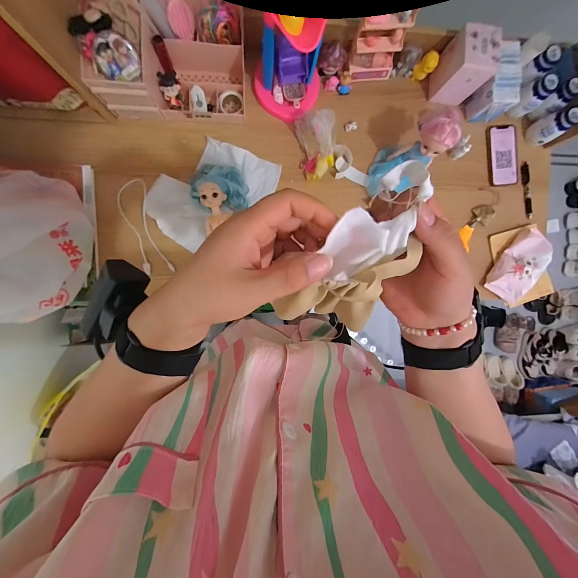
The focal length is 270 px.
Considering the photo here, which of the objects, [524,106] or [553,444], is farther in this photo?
[553,444]

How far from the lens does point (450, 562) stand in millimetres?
160

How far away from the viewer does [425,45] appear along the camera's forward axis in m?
0.635

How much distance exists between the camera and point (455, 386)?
0.271 meters

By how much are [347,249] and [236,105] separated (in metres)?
0.613

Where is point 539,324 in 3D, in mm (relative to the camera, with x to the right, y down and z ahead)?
(1508, 214, 1642)

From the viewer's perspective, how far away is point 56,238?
0.503 metres

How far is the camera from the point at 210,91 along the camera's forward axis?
2.028 ft

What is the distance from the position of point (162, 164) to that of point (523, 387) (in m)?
2.011

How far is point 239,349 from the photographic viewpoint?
0.305m

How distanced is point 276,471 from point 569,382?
7.214 ft

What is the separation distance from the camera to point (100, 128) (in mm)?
602

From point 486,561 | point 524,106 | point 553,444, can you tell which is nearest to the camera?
point 486,561

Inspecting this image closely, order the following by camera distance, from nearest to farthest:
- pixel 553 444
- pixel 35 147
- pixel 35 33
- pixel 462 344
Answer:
pixel 462 344 < pixel 35 33 < pixel 35 147 < pixel 553 444

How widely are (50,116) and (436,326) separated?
2.675 feet

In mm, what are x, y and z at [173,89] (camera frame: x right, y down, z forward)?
(-242, -417, 570)

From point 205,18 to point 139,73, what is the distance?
0.559 ft

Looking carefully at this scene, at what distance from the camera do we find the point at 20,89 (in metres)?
0.532

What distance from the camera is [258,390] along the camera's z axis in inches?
10.11

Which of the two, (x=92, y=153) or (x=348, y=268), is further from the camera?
(x=92, y=153)

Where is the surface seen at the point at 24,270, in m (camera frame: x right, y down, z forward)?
(-0.441, -0.031, 0.454)

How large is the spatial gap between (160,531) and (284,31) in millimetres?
631

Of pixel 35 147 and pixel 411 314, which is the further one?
pixel 35 147
